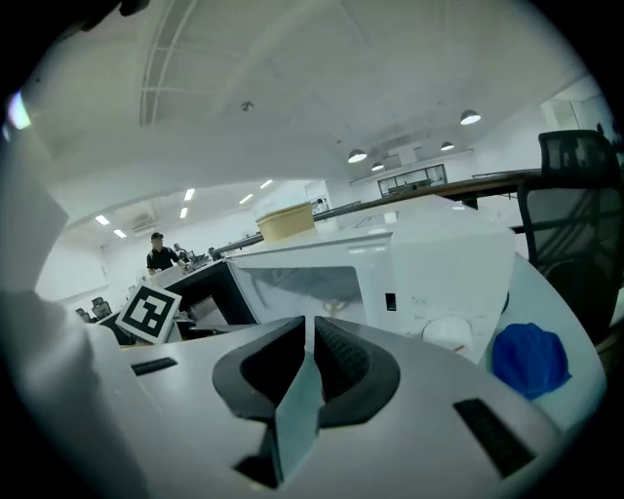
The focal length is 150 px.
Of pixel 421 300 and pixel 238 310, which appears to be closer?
pixel 421 300

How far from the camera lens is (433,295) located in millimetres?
84

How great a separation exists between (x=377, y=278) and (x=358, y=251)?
3.2 cm

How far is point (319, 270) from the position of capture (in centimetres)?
53.7

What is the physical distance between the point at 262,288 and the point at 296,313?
0.11 m

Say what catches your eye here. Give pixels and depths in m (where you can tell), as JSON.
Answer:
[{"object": "yellow tray", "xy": [286, 222], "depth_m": 0.286}, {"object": "blue cloth", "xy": [530, 360]}]

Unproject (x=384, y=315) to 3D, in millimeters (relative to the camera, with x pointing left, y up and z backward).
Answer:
(-78, -75, -141)

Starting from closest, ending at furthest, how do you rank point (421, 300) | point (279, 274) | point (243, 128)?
point (421, 300)
point (279, 274)
point (243, 128)

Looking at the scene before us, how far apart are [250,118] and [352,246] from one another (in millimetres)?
3060

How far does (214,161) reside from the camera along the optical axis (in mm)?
2077

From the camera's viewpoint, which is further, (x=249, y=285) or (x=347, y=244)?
(x=249, y=285)

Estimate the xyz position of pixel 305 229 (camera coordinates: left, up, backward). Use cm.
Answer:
(1.4, 3.3, -30.2)

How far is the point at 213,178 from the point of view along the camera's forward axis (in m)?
2.26

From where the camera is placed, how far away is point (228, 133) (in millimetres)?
1928

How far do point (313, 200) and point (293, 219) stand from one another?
5.46m

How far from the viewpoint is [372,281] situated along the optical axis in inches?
5.35

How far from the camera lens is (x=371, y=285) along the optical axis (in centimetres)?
13.8

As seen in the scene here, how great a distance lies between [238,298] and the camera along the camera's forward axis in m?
0.32
